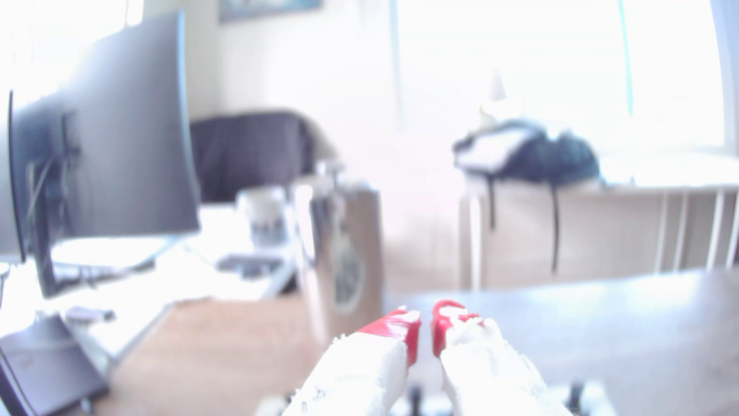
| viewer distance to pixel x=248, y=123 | 186.3cm |
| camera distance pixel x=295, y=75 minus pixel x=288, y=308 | 124.7cm |
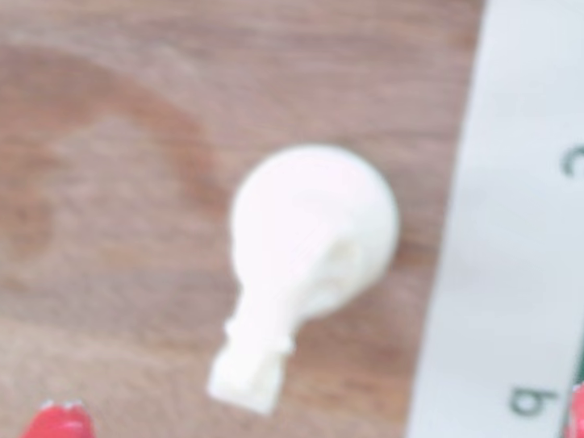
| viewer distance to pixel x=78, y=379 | 15.2cm |
